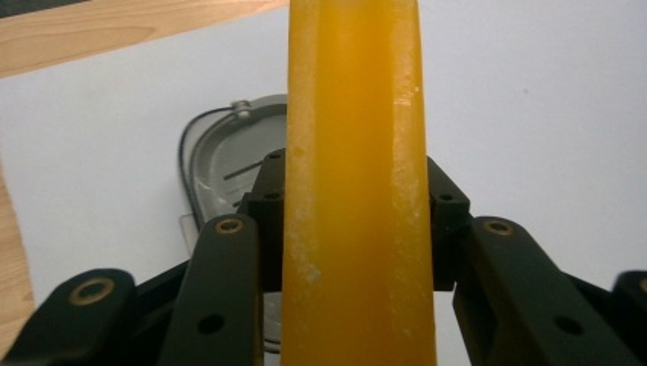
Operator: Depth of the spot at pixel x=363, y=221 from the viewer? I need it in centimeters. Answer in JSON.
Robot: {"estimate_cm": 7.3}
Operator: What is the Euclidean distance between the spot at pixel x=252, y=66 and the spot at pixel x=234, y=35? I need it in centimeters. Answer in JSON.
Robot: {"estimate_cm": 2.8}
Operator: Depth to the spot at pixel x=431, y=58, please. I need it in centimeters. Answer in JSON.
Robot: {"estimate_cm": 25.8}
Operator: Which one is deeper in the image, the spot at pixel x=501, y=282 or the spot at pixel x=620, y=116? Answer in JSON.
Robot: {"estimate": "spot at pixel x=620, y=116"}
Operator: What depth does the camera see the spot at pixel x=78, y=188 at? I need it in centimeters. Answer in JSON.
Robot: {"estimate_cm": 19.7}
